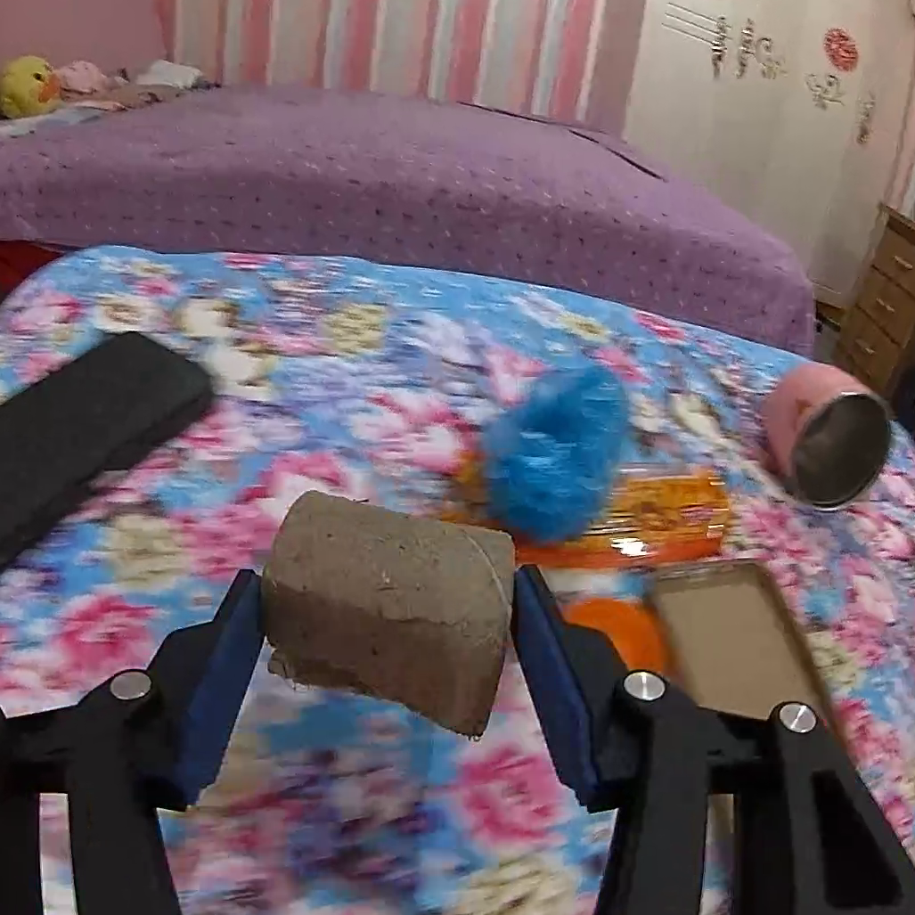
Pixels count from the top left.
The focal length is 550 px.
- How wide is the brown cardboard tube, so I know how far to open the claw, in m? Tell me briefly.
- Best guess: 0.054 meters.
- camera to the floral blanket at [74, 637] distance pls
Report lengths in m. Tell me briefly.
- The floral blanket sits about 0.158 meters away.
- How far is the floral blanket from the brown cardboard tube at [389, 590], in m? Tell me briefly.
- My estimate is 0.121 meters.
